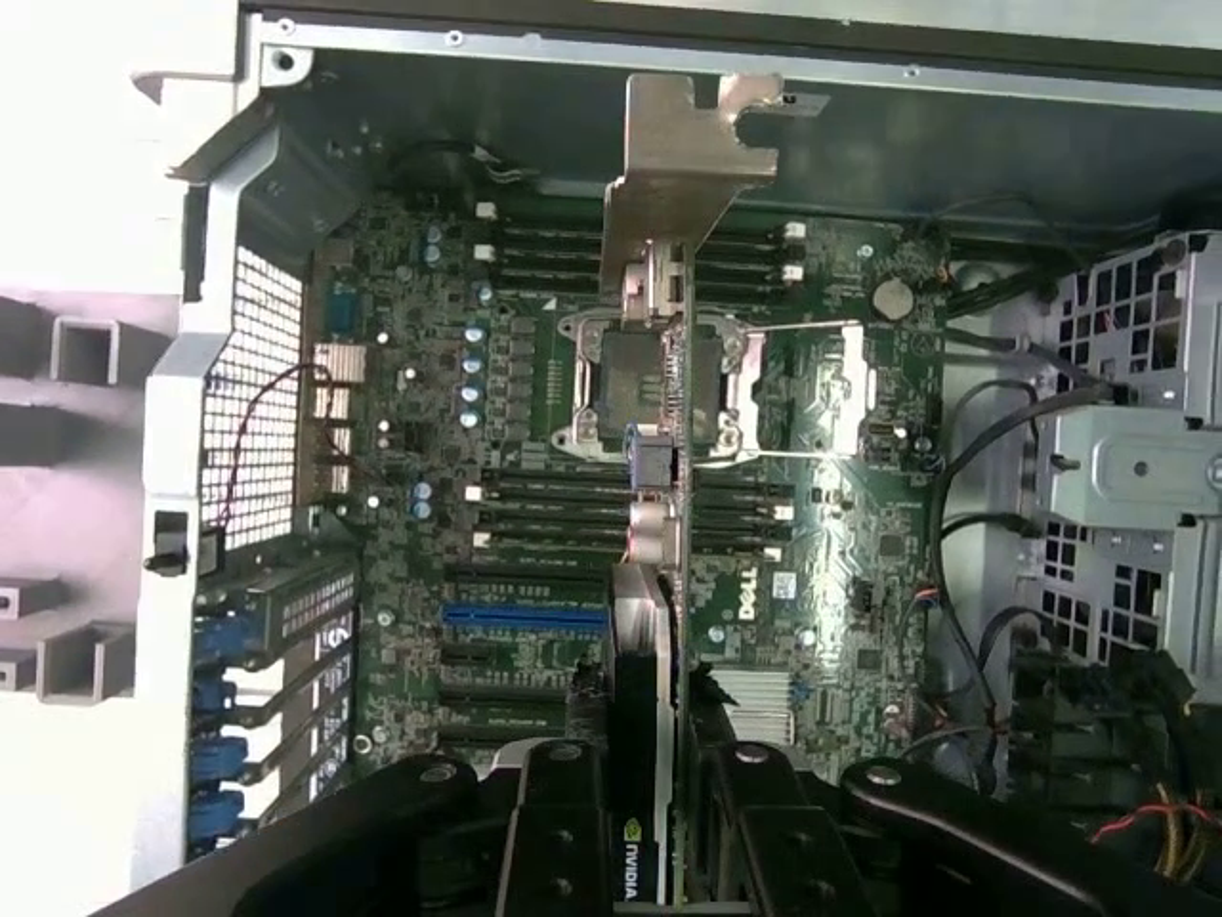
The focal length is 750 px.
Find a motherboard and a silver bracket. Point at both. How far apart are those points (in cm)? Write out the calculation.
Motherboard: pixel (499, 392), depth ≈ 37.1 cm
Silver bracket: pixel (1131, 469), depth ≈ 29.7 cm
Offset across the image ≈ 26.5 cm
Depth offset = 37.1 − 29.7 = 7.4 cm
Total distance = √(offset across the image² + depth offset²) = √(26.5² + 7.4²) = 27.5 cm
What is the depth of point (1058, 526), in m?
0.377
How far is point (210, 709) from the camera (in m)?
0.257
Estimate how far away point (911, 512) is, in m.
0.378
